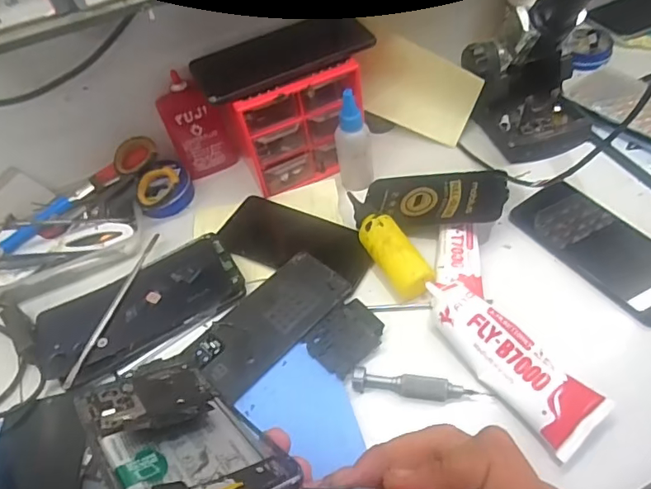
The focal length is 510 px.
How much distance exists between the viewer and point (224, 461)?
258 millimetres

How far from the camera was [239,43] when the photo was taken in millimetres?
550

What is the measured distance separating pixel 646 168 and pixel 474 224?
20.5 cm

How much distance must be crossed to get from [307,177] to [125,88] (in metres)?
0.198

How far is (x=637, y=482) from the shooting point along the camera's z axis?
343mm

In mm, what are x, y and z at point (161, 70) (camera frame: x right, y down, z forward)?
(-161, -171, 511)

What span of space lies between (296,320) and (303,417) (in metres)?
0.081

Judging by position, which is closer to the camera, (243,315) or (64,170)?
(243,315)

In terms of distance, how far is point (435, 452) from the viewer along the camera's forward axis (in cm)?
22.0

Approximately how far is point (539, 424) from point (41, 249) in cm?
47.2

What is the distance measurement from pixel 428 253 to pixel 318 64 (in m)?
0.206

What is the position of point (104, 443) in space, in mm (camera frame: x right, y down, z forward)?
(-116, 104, 274)

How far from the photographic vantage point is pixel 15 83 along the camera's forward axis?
450mm

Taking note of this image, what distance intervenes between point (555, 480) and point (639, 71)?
516 mm

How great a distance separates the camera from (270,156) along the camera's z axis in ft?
1.748

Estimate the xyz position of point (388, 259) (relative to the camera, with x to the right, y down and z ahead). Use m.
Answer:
(0.055, 0.013, 0.436)

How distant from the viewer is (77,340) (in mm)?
448

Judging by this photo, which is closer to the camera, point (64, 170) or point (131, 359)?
point (131, 359)

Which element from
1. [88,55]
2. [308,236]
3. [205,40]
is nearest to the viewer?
[88,55]

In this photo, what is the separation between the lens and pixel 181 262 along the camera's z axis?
1.593 ft

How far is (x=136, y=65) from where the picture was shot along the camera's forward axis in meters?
0.499

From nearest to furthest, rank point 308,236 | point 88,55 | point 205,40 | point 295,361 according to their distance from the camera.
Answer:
1. point 295,361
2. point 88,55
3. point 205,40
4. point 308,236

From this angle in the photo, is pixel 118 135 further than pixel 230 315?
Yes
